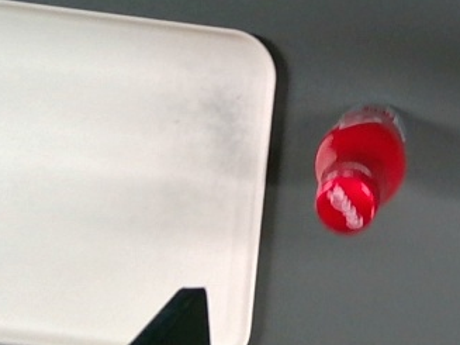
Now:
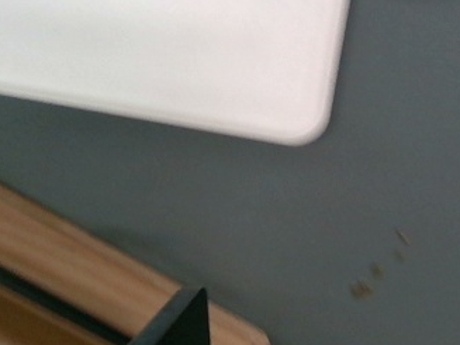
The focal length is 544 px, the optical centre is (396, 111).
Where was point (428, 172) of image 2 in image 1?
out of view
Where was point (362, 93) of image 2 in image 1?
[291, 305]
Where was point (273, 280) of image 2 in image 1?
out of view
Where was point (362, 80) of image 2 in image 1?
[290, 290]
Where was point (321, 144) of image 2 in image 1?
out of view
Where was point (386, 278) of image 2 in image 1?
out of view
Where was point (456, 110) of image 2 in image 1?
[401, 317]
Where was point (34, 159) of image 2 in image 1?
out of view
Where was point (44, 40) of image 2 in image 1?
out of view
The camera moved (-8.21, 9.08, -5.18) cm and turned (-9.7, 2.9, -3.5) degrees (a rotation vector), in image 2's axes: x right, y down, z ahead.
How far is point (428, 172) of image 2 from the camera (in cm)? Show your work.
In image 1: out of view, so can't triangulate
Depth by eye ≈ 52.6 cm
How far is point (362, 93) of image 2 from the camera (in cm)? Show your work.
In image 1: (291, 305)
Lens distortion: small
With the camera's turn undone = (291, 305) rotated by (9.7, -2.9, 3.5) degrees = (259, 201)
Shift in y = 201 − 93 = 108 px
Pixels from centre = 201 − 111 = 90 px
Depth = (focal length × move down − pixels from centre × move ahead) ÷ shift = (544 × 9.08 − 90 × (-5.18)) ÷ 108 = (4939.52 − (-466.2)) ÷ 108 = 5405.72 ÷ 108 = 50.1 cm
